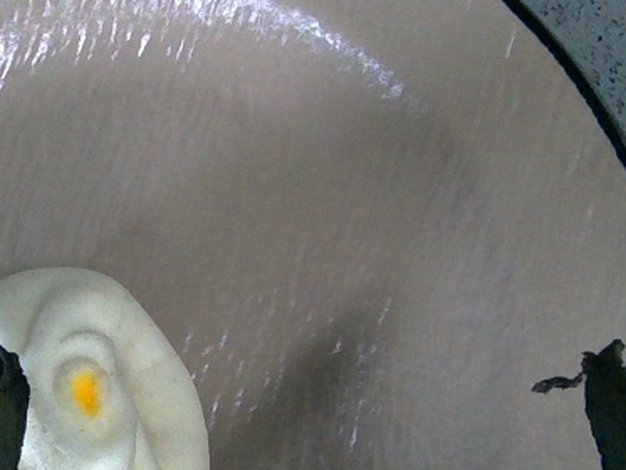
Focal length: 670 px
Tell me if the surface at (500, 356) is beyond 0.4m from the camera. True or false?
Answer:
false
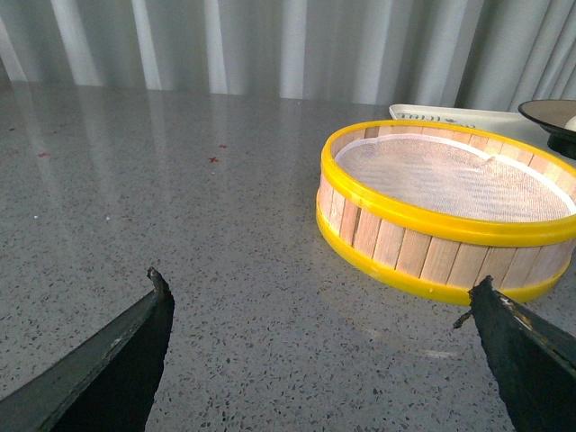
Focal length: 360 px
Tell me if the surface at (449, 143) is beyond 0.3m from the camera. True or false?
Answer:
true
